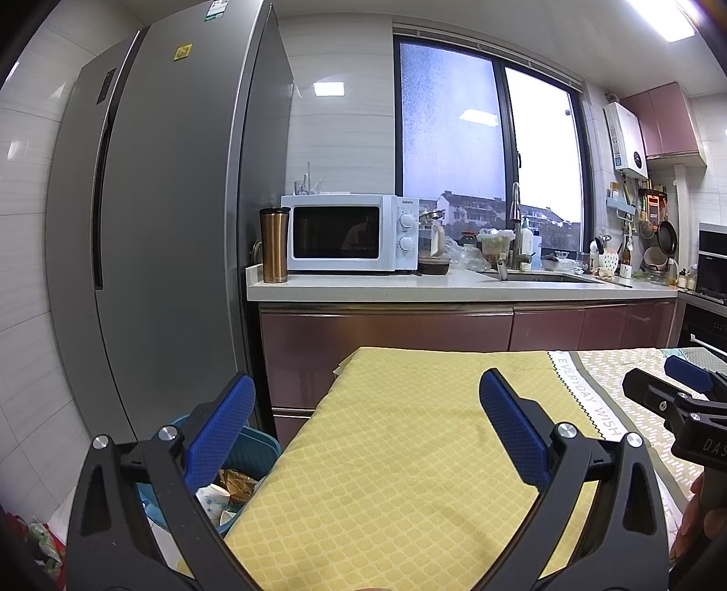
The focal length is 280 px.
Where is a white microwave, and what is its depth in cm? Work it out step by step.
Pixel: (334, 230)
Edge pixels: (350, 194), (350, 271)
Size in pixels = 271 - 194 = 77 px
True size: about 24.3 cm
Depth = focal length * true size / size in pixels = 280 * 24.3 / 77 = 88.4 cm
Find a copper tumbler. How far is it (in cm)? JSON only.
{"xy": [273, 218], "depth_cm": 69.0}
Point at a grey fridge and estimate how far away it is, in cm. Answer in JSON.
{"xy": [172, 140], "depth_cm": 49.8}
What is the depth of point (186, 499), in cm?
3.9
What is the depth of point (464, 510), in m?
0.169
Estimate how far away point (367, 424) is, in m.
0.296
